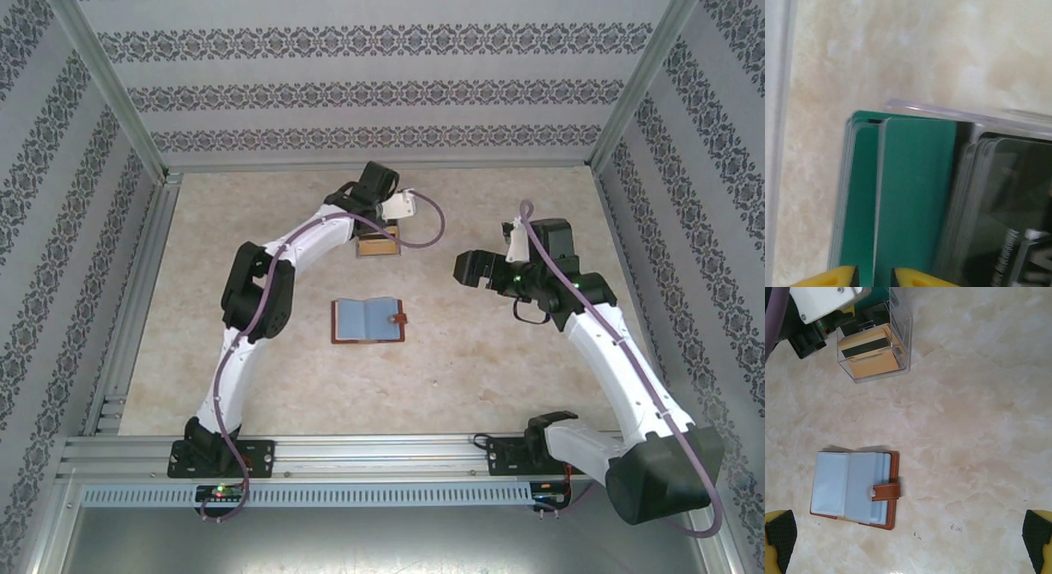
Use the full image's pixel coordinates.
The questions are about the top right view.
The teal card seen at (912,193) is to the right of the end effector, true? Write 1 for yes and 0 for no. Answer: 1
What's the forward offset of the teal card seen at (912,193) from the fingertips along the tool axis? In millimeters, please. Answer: 12
